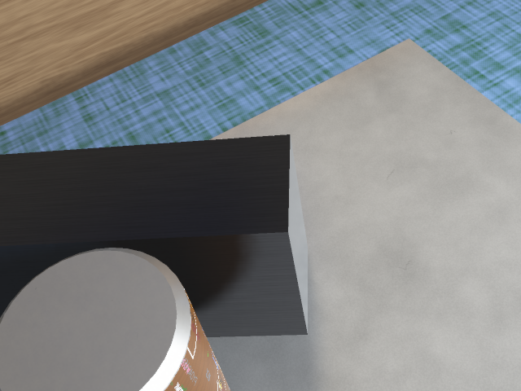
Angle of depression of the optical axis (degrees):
50 deg
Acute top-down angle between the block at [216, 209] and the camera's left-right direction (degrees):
3 deg
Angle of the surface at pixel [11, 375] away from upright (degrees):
90 deg
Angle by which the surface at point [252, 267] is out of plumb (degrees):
0 deg
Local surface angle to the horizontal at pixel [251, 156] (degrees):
0 deg
